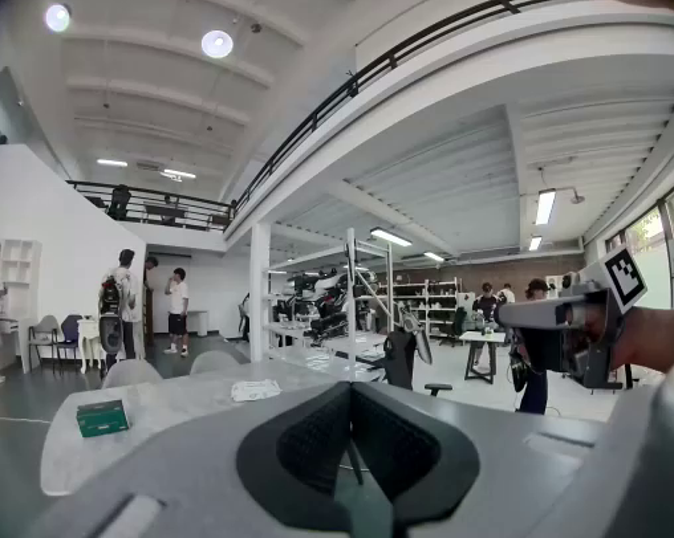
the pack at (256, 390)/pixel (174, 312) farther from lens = pixel (174, 312)
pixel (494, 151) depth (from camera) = 168cm
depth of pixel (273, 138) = 447cm
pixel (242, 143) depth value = 562cm
